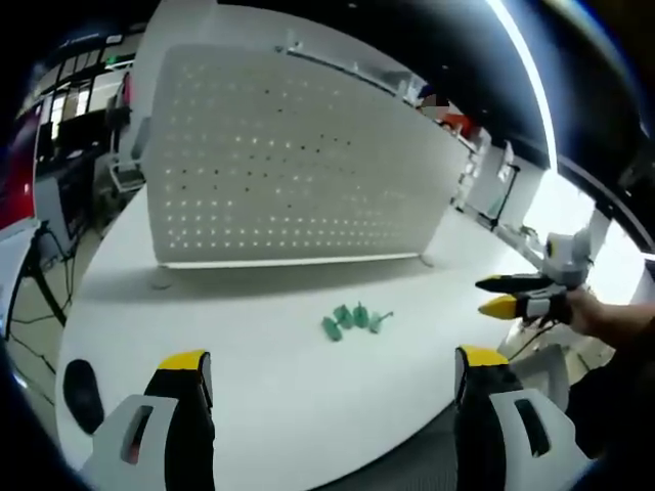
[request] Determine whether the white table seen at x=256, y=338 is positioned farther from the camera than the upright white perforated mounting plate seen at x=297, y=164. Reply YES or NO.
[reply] NO.
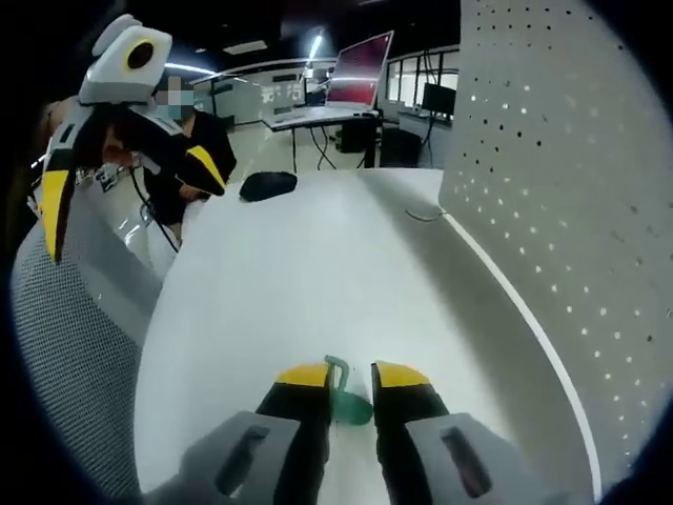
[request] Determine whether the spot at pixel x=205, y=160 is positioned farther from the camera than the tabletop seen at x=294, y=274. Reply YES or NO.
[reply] NO.
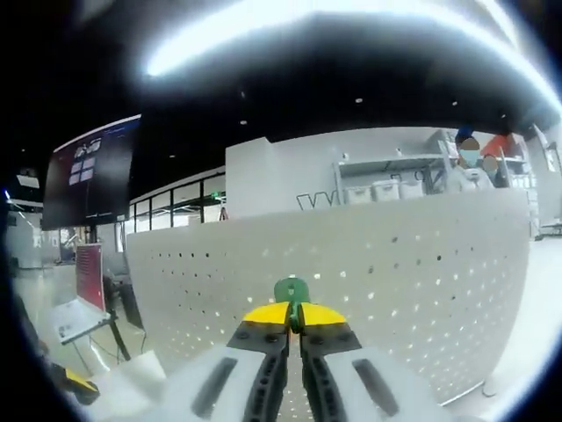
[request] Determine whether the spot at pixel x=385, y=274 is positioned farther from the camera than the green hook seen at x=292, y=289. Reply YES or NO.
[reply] YES.
